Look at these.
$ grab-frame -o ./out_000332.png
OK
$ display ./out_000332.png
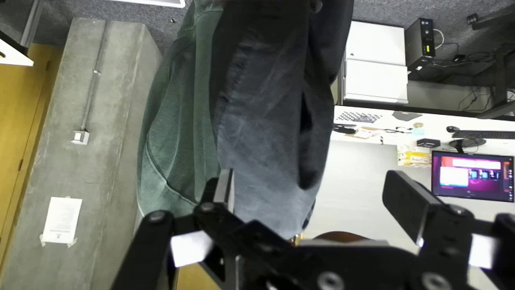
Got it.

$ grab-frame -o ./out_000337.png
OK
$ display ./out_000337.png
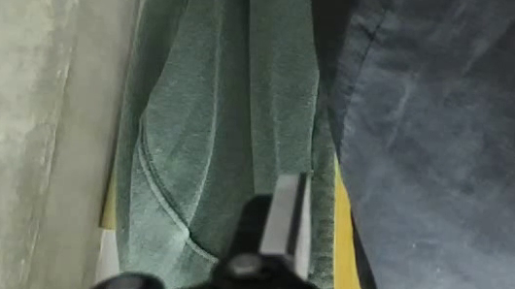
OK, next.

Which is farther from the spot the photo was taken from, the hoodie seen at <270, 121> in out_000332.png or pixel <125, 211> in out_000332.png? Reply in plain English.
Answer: Comparing how far the hoodie seen at <270, 121> in out_000332.png and pixel <125, 211> in out_000332.png are from the camera, the farther is pixel <125, 211> in out_000332.png.
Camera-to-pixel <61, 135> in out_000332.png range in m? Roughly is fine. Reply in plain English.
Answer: Pixel <61, 135> in out_000332.png is at a depth of 2.0 metres.
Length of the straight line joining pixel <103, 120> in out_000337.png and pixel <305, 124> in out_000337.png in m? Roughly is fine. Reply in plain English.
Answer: A straight line from pixel <103, 120> in out_000337.png to pixel <305, 124> in out_000337.png would be 2.2 metres long.
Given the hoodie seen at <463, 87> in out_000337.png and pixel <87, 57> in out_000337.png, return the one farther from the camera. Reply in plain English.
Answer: Checking the hoodie seen at <463, 87> in out_000337.png against pixel <87, 57> in out_000337.png, the farther from the camera turns out to be pixel <87, 57> in out_000337.png.
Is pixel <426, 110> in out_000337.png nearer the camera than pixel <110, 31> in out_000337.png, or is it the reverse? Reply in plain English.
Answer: Out of pixel <426, 110> in out_000337.png and pixel <110, 31> in out_000337.png, closest to the camera is pixel <426, 110> in out_000337.png.
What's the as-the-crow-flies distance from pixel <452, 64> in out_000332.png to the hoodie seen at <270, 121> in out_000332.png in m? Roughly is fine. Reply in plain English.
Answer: Going straight from pixel <452, 64> in out_000332.png to the hoodie seen at <270, 121> in out_000332.png covers 2.8 metres.
